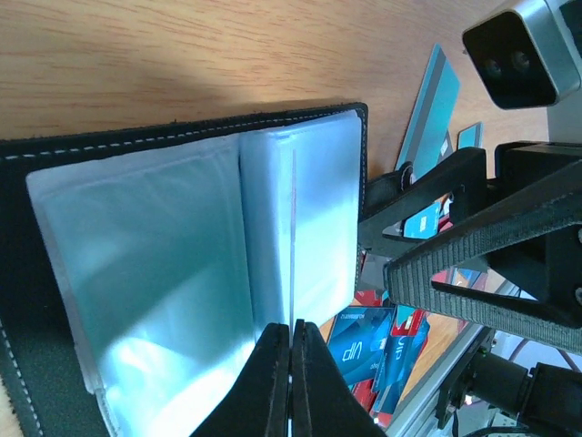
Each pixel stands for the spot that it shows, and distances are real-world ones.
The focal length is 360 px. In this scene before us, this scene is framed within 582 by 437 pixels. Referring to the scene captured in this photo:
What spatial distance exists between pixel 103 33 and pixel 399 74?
0.15m

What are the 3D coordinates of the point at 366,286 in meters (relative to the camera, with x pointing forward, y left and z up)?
(0.218, -0.048, -0.043)

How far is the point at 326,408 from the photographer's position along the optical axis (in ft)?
0.18

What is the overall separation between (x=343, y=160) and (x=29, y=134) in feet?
0.35

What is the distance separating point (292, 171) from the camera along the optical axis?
0.12 meters

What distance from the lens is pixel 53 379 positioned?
0.302 ft

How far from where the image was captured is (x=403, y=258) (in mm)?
127

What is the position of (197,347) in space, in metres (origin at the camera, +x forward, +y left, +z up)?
(0.116, 0.030, -0.043)

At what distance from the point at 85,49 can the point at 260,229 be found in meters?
0.07

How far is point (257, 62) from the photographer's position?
0.12 metres

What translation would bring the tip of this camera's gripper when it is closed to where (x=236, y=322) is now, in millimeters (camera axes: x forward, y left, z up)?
(34, 19, -5)

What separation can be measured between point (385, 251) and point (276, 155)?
0.10 m

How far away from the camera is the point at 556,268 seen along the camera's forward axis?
123 millimetres

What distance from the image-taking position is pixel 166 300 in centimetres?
10.4

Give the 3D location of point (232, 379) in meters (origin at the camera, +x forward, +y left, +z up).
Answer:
(0.132, 0.021, -0.061)

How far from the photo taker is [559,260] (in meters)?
0.12

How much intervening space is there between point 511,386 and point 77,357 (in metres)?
0.51

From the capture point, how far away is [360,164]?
0.558ft

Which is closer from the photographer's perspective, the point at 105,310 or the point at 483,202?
the point at 105,310

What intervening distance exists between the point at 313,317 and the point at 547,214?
9.8 cm

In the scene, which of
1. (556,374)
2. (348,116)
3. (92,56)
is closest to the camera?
(92,56)

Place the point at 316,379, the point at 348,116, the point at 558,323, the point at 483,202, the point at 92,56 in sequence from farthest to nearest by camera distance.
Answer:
the point at 483,202
the point at 348,116
the point at 558,323
the point at 92,56
the point at 316,379

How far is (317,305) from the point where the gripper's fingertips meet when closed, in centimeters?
6.9

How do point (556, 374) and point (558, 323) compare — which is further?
point (556, 374)

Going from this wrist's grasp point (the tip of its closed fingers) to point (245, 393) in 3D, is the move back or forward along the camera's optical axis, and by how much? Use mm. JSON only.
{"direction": "back", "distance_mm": 36}

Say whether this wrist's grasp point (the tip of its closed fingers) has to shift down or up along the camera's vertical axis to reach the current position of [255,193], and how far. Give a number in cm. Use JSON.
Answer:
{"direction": "up", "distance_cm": 4.1}

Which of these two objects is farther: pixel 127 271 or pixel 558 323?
pixel 558 323
